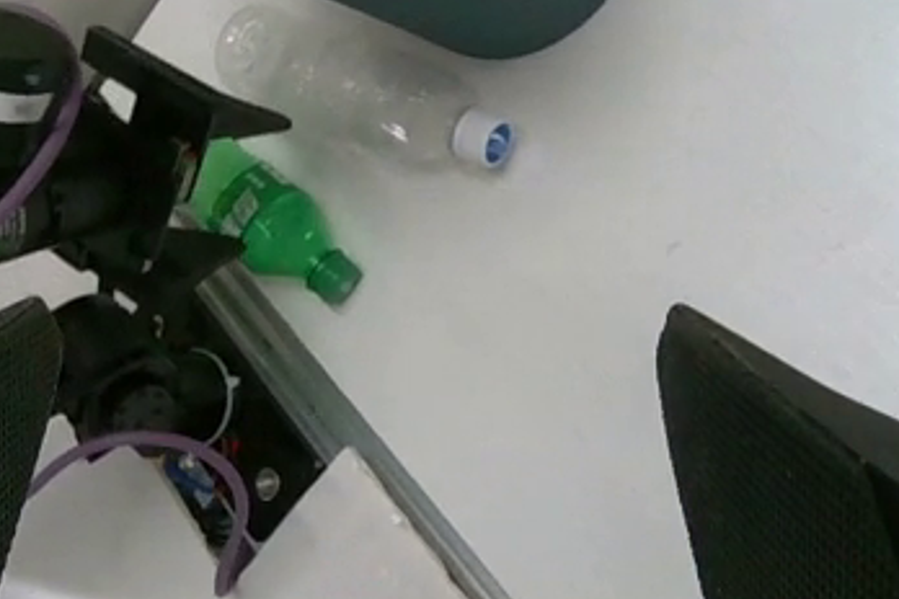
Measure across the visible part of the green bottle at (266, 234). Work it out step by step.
Real span ~ 5.4 cm
Opposite edges: (245, 257), (304, 195)
Span in the image = sqrt((304 - 245)**2 + (257 - 195)**2) = 86 px
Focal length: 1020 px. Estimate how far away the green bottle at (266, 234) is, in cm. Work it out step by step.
Distance from the camera = focal length * real span / span in the image = 1020 * 5.4 / 86 = 64.0 cm
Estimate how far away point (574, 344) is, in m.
0.561
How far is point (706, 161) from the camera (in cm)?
54.0
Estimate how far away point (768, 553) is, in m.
0.104
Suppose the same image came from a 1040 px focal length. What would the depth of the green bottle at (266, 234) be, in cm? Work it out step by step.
Distance from the camera = focal length * real span / span in the image = 1040 * 5.4 / 86 = 65.3 cm
